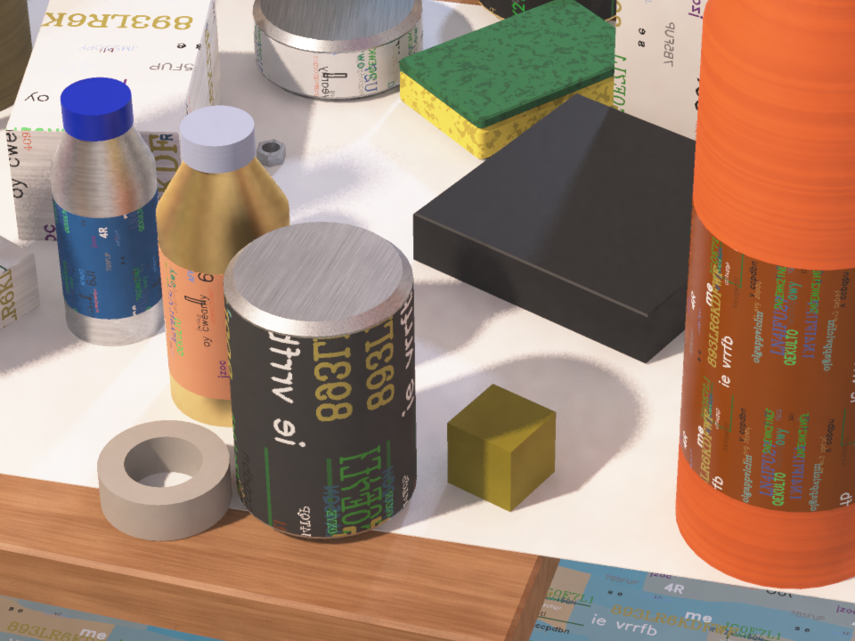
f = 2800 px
depth from camera for the can located at <336, 44>
(Unit: metres)
approx. 1.366m
Does the surface at <230, 286> lie beyond 0.6m of the camera?
yes
What's the as-the-crow-flies distance from the surface at <739, 409> to the sponge located at <510, 74>? (Unit: metres)
approx. 0.349m
